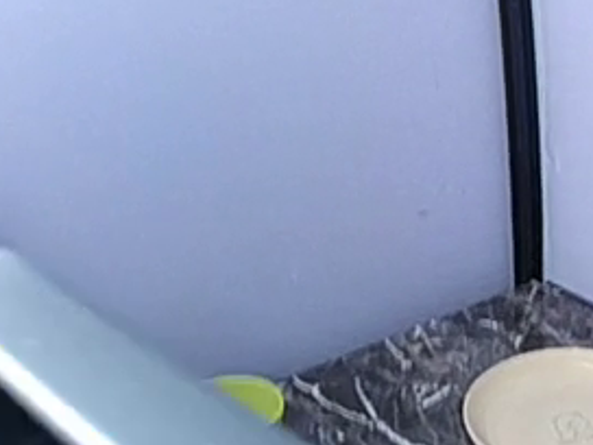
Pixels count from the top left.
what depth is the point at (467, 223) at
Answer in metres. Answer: 0.930
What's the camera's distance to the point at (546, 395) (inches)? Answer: 26.8
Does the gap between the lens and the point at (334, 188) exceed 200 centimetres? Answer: no
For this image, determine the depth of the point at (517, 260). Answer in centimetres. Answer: 96.7
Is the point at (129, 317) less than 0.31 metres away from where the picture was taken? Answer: no
